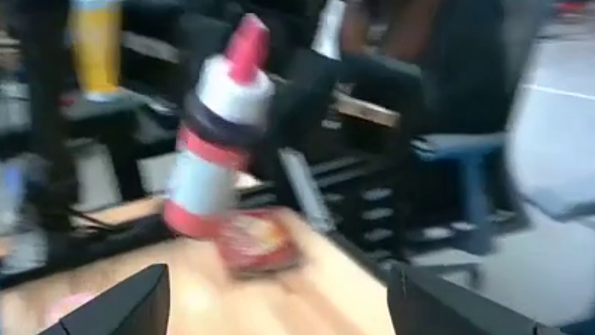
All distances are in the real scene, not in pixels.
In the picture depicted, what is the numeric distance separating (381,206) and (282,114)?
0.637m

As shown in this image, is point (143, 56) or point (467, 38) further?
point (467, 38)

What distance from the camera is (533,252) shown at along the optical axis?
6.993 ft

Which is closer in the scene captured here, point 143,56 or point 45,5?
point 143,56

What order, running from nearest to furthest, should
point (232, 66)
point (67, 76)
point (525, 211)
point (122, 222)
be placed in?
point (232, 66)
point (67, 76)
point (122, 222)
point (525, 211)

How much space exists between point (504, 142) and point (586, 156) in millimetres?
2083

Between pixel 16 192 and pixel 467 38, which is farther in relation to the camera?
pixel 467 38

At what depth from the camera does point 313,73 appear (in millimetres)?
274

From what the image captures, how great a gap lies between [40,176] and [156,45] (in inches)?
15.53

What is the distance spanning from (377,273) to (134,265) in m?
0.336

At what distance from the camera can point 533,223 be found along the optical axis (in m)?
1.460

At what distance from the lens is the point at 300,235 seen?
27.53 inches

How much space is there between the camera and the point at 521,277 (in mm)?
1969

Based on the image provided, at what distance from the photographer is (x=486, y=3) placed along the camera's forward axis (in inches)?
48.52

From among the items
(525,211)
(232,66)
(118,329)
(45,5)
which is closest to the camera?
(118,329)

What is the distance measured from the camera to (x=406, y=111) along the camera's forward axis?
0.287m

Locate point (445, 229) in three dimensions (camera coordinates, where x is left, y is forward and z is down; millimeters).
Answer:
(-426, 1427, 183)

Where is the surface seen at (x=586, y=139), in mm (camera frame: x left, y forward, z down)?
(-1841, 3278, -174)

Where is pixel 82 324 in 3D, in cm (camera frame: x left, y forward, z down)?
(3.4, 6.8, 2.4)

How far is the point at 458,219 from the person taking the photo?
1.406m

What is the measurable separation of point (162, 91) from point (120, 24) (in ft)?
0.156

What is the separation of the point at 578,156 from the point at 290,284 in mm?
2961

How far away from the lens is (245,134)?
216 millimetres
